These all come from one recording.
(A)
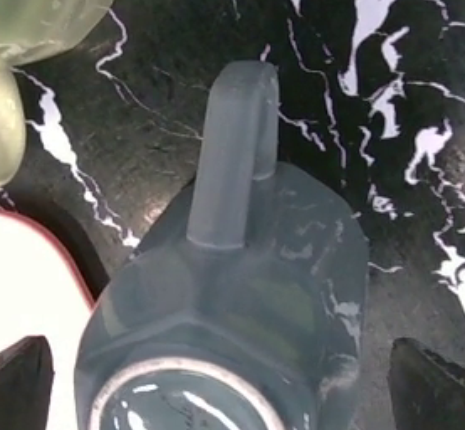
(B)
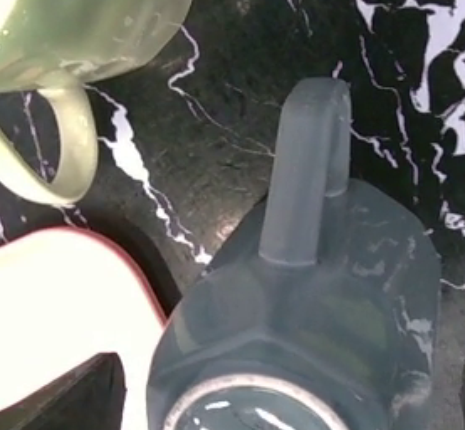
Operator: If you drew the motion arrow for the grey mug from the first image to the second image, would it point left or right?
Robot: right
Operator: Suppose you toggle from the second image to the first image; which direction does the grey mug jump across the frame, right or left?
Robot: left
